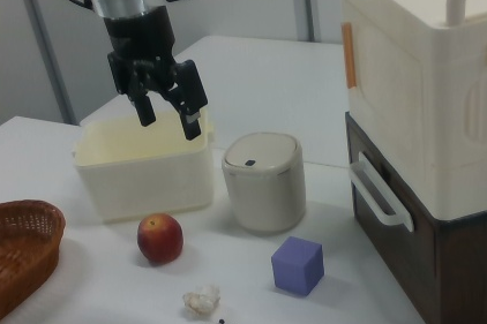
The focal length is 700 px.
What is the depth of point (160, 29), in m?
0.820
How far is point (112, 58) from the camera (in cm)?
89.5
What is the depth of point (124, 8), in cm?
78.4
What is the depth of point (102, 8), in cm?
79.3
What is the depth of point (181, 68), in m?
0.819
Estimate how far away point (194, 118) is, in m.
0.870
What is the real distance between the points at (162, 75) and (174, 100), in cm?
3.4
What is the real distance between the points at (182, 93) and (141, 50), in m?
0.069
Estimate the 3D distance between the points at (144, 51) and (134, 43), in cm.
1.5
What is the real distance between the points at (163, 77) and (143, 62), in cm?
3.4
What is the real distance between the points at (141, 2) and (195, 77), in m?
0.105
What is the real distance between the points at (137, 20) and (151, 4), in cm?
3.1
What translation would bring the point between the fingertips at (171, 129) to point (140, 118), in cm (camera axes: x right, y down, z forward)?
-4.4, -1.7, 1.4
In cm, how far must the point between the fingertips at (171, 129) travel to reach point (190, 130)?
5.3
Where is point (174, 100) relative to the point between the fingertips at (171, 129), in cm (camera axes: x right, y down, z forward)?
1.5, -2.9, -6.5
